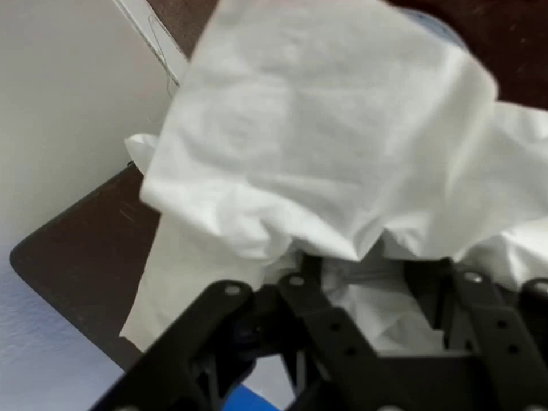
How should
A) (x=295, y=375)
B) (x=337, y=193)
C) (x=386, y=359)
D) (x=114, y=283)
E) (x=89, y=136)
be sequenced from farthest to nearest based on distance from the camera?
(x=89, y=136) > (x=114, y=283) > (x=337, y=193) > (x=295, y=375) > (x=386, y=359)

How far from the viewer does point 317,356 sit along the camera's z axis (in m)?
0.09

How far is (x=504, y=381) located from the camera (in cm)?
7.5

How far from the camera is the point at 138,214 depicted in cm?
32.5

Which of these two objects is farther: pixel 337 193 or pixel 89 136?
pixel 89 136

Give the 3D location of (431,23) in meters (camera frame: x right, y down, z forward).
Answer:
(0.069, -0.079, 0.180)

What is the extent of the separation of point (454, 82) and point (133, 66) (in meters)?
1.02

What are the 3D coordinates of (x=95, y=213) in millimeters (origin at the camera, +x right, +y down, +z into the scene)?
(-143, 6, 341)

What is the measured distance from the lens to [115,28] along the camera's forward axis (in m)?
1.02

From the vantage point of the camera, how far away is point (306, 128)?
0.450 feet

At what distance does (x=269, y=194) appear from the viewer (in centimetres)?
13.9

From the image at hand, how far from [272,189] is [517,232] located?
0.08 m

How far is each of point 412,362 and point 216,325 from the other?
0.05 m

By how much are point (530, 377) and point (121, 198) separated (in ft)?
0.97

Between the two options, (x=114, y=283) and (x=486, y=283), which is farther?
(x=114, y=283)

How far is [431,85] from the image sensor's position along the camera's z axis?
128 millimetres

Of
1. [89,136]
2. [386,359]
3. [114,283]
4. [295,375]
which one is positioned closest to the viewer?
[386,359]

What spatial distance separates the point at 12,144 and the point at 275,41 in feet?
2.45

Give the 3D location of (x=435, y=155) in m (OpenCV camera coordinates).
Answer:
(0.051, -0.016, 0.130)

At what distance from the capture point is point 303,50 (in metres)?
0.14

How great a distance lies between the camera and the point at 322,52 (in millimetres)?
136

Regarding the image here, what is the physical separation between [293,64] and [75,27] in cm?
95.9

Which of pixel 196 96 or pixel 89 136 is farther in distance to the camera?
pixel 89 136
